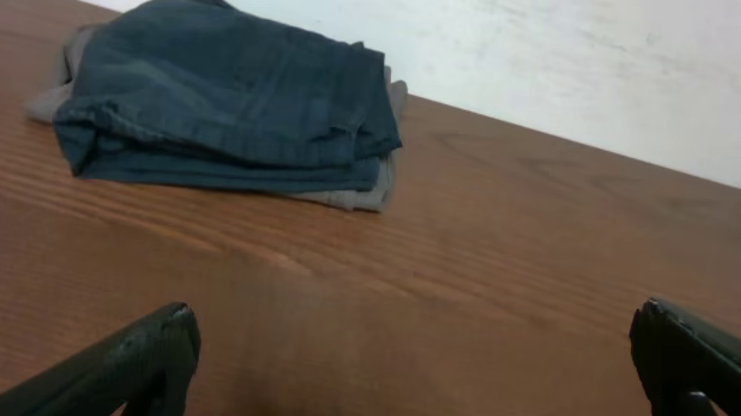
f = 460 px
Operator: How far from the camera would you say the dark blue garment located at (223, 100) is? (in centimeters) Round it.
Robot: Depth: 38 cm.
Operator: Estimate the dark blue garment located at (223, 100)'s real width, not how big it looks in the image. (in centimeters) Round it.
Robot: 26 cm wide.
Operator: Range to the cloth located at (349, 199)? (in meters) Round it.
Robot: Looks like 0.37 m.
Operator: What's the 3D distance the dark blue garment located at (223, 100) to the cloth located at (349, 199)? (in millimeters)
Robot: Around 134 mm.
